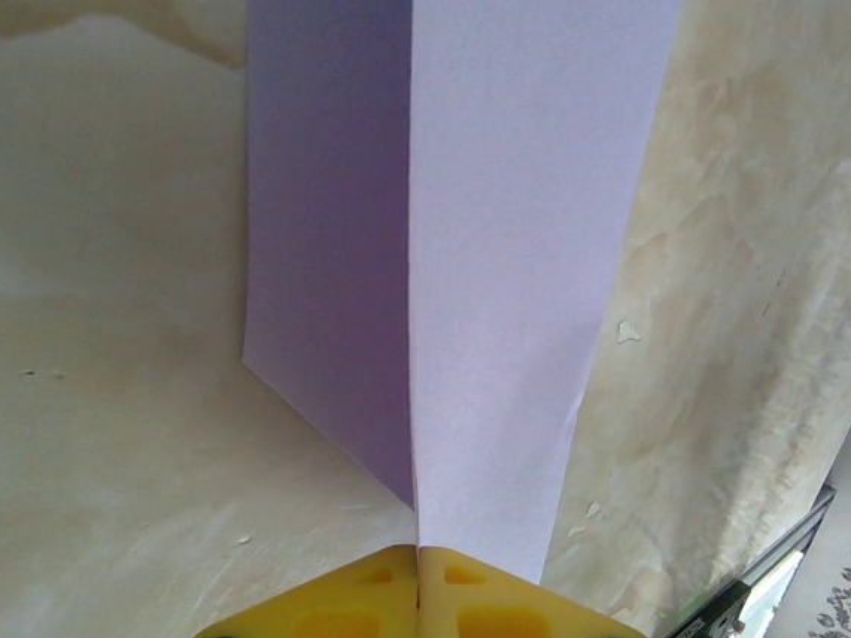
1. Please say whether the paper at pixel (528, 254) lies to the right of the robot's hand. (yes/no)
Yes.
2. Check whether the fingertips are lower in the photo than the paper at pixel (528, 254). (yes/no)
Yes.
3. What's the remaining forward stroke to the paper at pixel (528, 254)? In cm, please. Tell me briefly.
The axial distance from the jaws to the paper at pixel (528, 254) is 4.1 centimeters.
